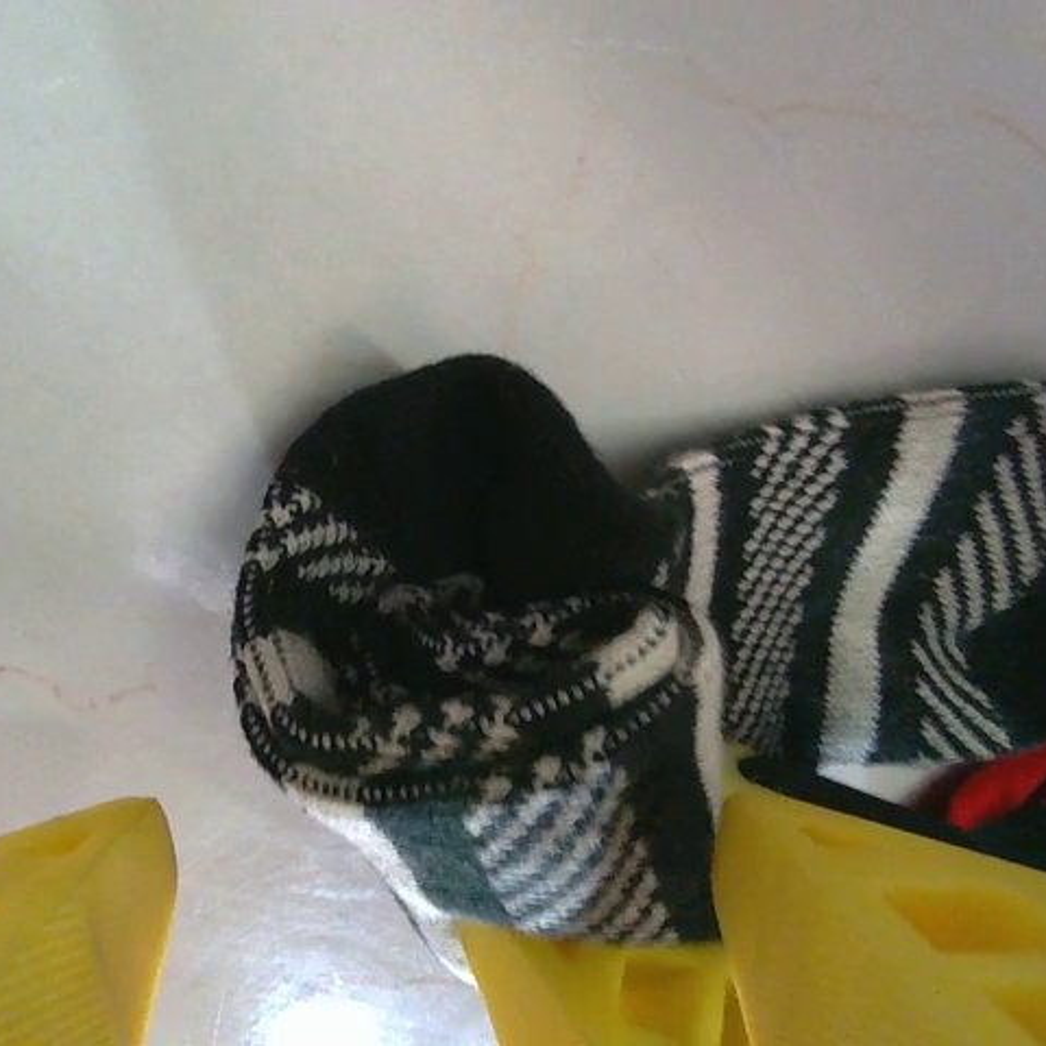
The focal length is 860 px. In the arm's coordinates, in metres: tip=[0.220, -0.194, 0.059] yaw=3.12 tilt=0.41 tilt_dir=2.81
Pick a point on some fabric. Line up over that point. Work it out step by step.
Fabric: pixel (502, 659)
Going straight down, the gripper lands at: (331, 618)
Offset right in the image ≈ 0.013 m
Offset up in the image ≈ 0.011 m, ignoring height (the point only appears below the landing spot because of the viewpoint)
Image right, in the arm's axes = (cos(yaw), sin(yaw)) = (cos(3.12), sin(3.12)) = (-1.000, 0.022)
Image up, in the arm's axes = (-sin(yaw), cos(yaw)) = (-0.022, -1.000)
Move = offset right · image right + offset up · image up = 0.013 · (-1.000, 0.022) + 0.011 · (-0.022, -1.000) = (-0.013, -0.011) m
Target = tip + move = (0.220, -0.194) + (-0.013, -0.011) = (0.207, -0.205) m
Length of the move = √((-0.013)² + (-0.011)²) = 0.017 m
Lined up already (within 0.02 m)? 0.017 < 0.02, so yes
